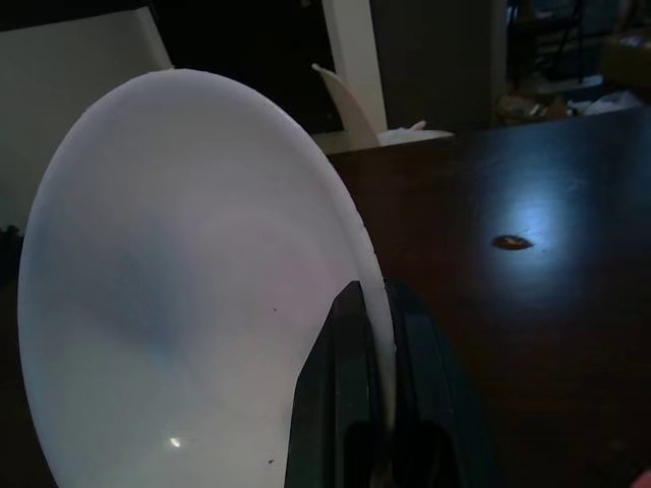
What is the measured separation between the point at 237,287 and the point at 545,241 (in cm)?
29.3

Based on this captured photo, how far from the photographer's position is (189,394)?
14.8 centimetres

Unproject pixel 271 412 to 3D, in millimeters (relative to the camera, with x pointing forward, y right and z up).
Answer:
(139, -19, -59)

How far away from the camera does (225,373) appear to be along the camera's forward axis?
14.4 cm

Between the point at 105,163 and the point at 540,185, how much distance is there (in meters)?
0.40

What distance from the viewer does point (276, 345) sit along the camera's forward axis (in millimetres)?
136

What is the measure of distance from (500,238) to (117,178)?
1.035ft

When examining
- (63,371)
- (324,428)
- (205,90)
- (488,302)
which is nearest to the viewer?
(324,428)

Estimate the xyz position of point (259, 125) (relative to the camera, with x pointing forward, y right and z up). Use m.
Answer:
(0.101, -0.016, 0.028)

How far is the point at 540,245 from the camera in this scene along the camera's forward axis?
338 millimetres

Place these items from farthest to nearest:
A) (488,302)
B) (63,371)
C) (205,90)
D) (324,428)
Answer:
(488,302), (63,371), (205,90), (324,428)

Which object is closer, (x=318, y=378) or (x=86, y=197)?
(x=318, y=378)

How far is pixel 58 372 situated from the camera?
0.14 m

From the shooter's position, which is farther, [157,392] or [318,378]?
[157,392]

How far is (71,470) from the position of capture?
0.13 metres

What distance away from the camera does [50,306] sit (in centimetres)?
14.0

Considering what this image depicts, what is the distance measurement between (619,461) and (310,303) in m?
0.18

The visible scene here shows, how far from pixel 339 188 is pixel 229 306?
0.07m

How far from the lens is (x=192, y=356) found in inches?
5.79

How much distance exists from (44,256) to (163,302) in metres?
0.04

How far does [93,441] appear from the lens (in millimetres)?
137

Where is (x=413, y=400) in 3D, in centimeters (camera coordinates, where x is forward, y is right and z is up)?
(6.9, 1.5, -2.7)

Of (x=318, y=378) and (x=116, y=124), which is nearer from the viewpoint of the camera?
(x=318, y=378)
